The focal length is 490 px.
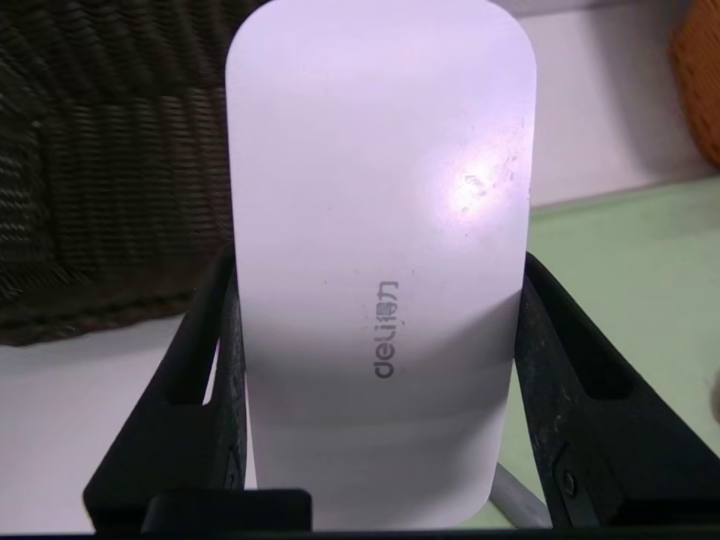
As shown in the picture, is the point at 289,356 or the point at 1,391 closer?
the point at 289,356

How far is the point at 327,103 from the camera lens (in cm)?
10.3

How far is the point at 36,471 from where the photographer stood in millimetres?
306

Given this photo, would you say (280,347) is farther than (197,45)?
No

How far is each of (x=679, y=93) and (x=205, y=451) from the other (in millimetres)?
488

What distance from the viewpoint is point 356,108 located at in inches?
4.09

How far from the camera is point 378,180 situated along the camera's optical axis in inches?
4.26

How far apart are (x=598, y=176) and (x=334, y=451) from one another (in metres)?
0.357

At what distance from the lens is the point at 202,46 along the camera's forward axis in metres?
0.313

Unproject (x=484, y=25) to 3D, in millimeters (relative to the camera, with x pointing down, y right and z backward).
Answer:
(-51, 26, -103)

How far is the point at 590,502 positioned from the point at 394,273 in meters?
0.058

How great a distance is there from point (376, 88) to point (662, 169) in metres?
0.390

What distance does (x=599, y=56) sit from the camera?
0.420 m

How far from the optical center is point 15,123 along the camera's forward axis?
30.6 centimetres

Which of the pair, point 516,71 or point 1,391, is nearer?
point 516,71

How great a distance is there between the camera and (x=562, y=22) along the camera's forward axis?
16.57 inches

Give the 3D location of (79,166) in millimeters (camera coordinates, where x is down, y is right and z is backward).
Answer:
(-73, -199, -332)

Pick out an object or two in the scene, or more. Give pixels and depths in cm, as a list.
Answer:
- flat white oblong case (377, 224): 11.0 cm
